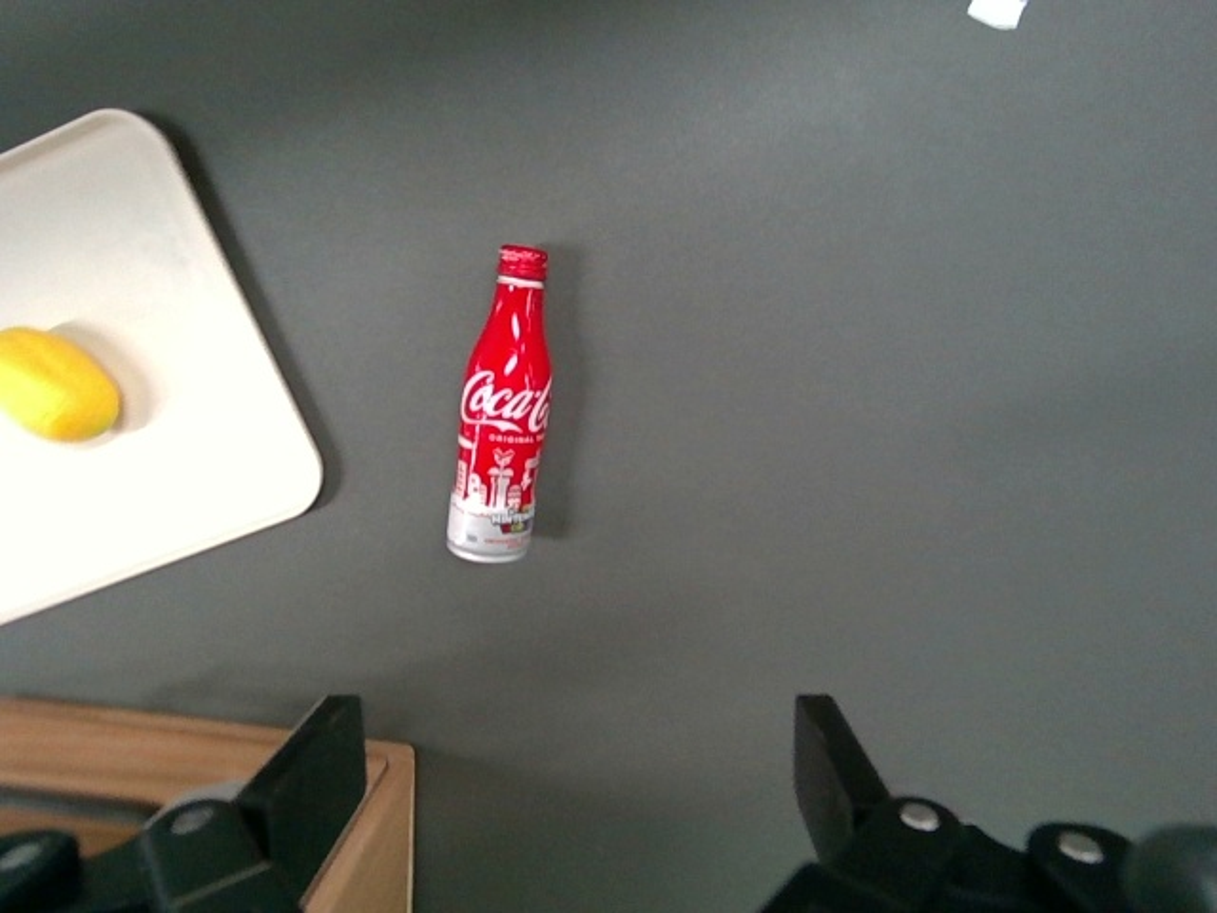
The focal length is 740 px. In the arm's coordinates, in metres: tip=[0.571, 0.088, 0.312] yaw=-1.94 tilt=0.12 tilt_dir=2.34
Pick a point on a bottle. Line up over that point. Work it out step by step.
Bottle: at (504, 398)
Where the gripper would land: (629, 423)
Gap right in the picture: about -0.068 m
Gap up in the picture: about 0.024 m
Picture right, in the arm's axes = (cos(yaw), sin(yaw)) = (cos(-1.94), sin(-1.94)) = (-0.361, -0.933)
Picture up, in the arm's axes = (-sin(yaw), cos(yaw)) = (0.933, -0.361)
Move = gap right * picture right + gap up * picture up = -0.068 * (-0.361, -0.933) + 0.024 * (0.933, -0.361) = (0.047, 0.055) m
New position = tip + move = (0.571, 0.088) + (0.047, 0.055) = (0.618, 0.143) m
Distance to move = sqrt(0.047^2 + 0.055^2) = 0.072 m
Lined up before moving (within 0.02 m)? 0.072 >= 0.02, so no
